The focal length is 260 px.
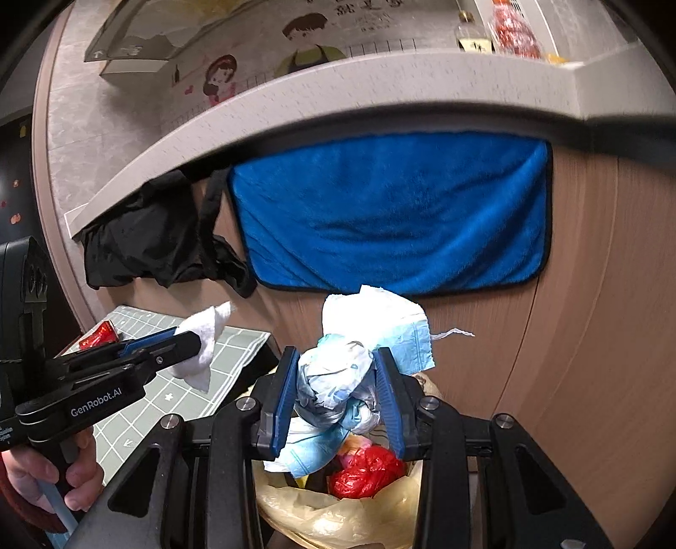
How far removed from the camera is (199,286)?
416 millimetres

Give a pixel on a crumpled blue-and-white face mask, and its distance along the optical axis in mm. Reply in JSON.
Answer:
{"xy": [338, 379], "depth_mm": 112}

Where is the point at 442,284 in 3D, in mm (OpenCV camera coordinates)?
(110, -2, 257)

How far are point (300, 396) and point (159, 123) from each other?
1.479 meters

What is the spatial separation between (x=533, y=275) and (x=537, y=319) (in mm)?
66

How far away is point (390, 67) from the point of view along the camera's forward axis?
16.3 cm

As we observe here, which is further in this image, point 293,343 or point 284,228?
point 293,343

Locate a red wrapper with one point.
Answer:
(99, 333)

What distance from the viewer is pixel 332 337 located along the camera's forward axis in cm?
13.6

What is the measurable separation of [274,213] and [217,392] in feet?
0.789

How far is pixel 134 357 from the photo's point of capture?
0.112m

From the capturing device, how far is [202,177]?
30.3 cm

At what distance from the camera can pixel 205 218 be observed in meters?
0.284

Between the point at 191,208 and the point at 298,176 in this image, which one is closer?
the point at 298,176

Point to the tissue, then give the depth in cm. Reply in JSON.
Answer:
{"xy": [203, 341], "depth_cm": 17.2}

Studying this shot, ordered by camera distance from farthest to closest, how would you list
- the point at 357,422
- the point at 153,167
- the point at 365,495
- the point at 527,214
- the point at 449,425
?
the point at 153,167 → the point at 365,495 → the point at 527,214 → the point at 357,422 → the point at 449,425

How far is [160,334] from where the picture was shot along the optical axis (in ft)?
0.543

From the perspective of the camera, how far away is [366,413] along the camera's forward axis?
0.123 m

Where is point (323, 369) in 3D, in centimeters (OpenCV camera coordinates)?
(-0.6, 3.8, 11.5)

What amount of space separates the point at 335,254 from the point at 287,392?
0.210 metres
